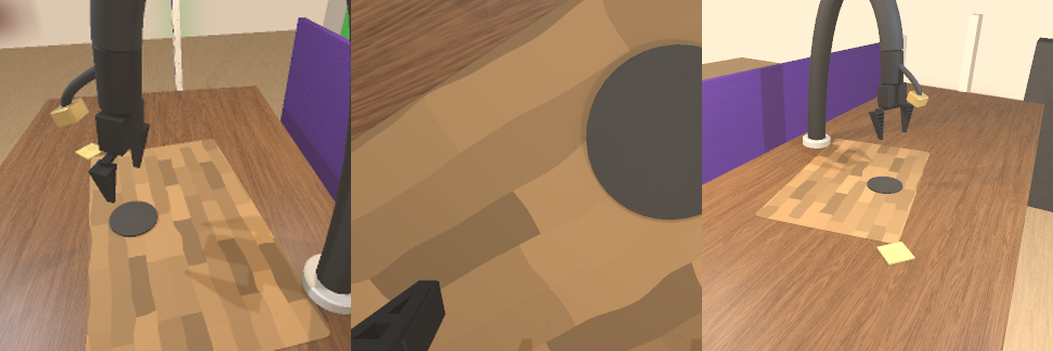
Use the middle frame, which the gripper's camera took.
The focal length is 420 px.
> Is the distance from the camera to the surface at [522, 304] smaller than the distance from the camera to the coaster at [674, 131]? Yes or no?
no
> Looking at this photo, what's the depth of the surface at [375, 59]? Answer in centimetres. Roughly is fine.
23
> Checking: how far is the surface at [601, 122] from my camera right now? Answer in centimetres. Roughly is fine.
22
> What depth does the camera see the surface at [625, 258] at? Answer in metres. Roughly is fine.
0.24
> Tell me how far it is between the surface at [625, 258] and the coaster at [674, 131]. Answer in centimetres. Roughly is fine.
8
